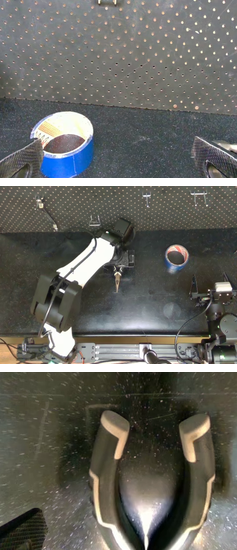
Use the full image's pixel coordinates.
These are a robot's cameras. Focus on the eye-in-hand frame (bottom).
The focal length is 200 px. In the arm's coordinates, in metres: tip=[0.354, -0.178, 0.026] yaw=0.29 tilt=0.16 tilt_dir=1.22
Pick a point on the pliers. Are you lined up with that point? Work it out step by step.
Pliers: at (193, 483)
Spot straight below the gripper: (137, 503)
Gap right in the image ≈ 0.023 m
Gap up in the image ≈ 0.021 m
Image right, in the arm's axes = (cos(yaw), sin(yaw)) = (cos(0.29), sin(0.29)) = (0.958, 0.286)
Image up, in the arm's axes = (-sin(yaw), cos(yaw)) = (-0.286, 0.958)
Move = gap right · image right + gap up · image up = 0.023 · (0.958, 0.286) + 0.021 · (-0.286, 0.958) = (0.016, 0.027) m
New position = tip + move = (0.354, -0.178) + (0.016, 0.027) = (0.370, -0.151) m
Length of the move = √(0.016² + 0.027²) = 0.031 m
Lined up (within 0.02 m)? 0.031 ≥ 0.02, so no
